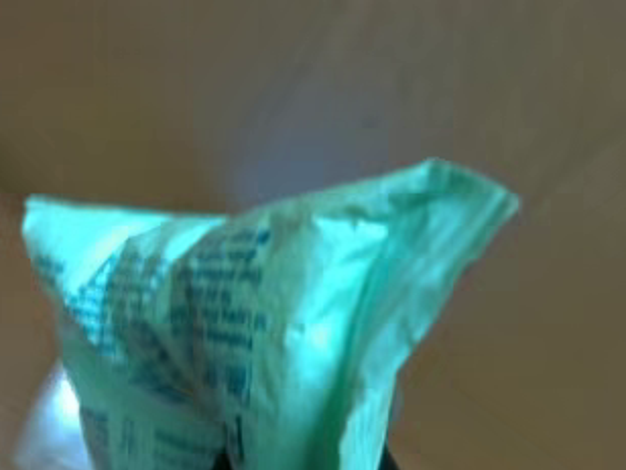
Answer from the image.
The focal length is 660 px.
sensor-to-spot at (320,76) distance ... 36.3 centimeters
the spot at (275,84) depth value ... 37.7 centimeters
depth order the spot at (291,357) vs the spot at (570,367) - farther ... the spot at (570,367)
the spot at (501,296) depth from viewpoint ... 40.7 centimeters
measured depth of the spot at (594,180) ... 33.9 centimeters
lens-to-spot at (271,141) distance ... 40.4 centimeters
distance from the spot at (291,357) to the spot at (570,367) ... 39.0 centimeters
